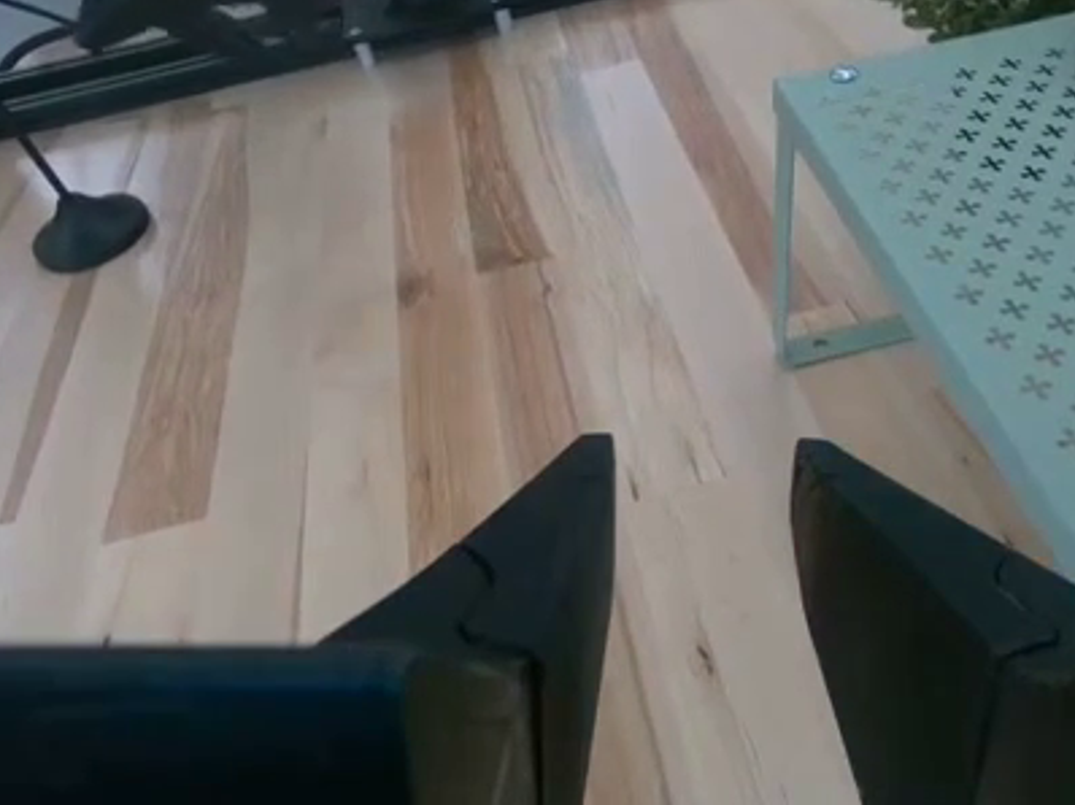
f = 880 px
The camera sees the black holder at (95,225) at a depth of 51 cm.
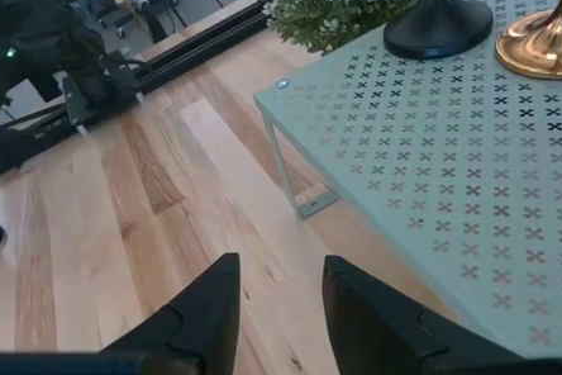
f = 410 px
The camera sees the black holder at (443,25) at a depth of 26 cm.
